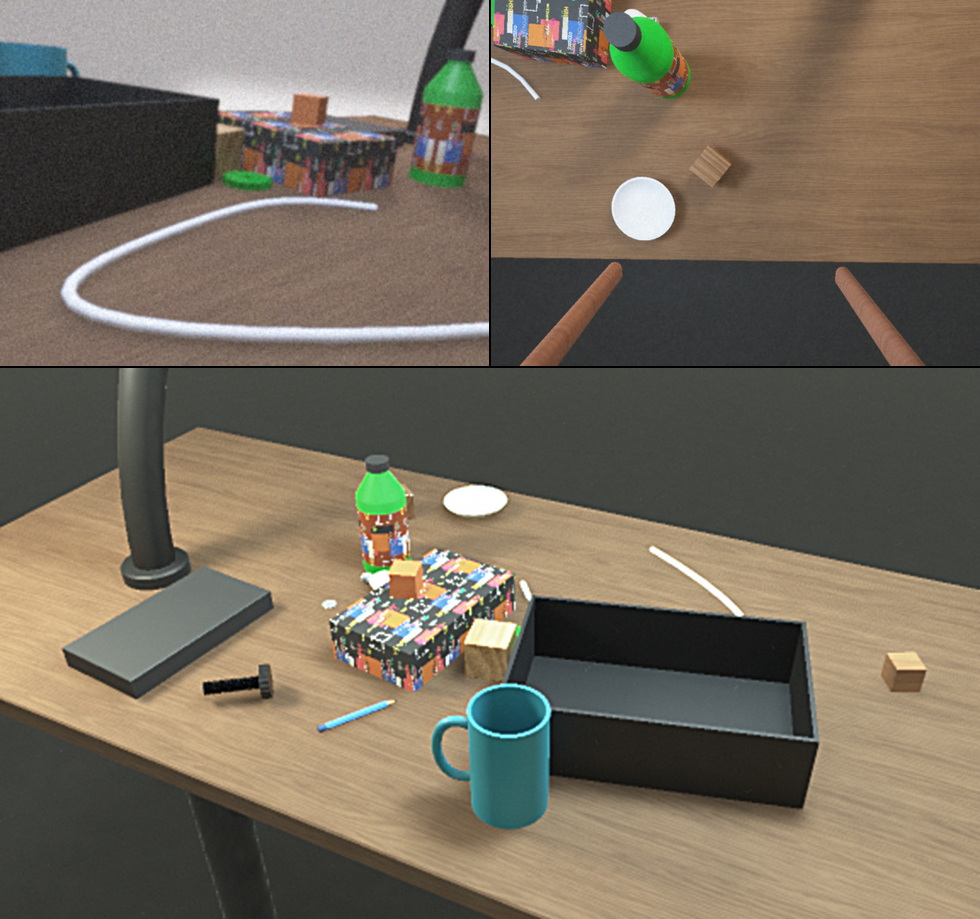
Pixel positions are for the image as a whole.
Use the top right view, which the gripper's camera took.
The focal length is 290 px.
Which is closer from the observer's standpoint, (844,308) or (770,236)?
(770,236)

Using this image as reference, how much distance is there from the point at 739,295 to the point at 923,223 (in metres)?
1.063

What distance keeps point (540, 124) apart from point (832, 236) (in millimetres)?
463

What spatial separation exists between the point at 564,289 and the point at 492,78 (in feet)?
4.105

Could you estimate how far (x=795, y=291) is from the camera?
4.328 feet

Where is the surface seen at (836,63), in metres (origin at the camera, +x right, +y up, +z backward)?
(0.140, 0.165, -0.396)

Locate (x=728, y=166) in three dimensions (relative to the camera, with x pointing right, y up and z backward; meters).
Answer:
(-0.009, 0.023, -0.377)

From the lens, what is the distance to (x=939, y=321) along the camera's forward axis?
4.271 ft

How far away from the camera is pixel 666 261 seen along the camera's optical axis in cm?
133.4

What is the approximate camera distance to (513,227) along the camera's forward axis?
443 millimetres

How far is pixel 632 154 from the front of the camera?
1.386 ft

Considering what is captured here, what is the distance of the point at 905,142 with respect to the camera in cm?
40.2

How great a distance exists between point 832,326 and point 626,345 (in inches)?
38.72

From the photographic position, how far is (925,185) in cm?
40.7

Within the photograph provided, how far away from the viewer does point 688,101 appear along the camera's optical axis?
41.1 cm

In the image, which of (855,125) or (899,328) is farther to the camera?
(899,328)
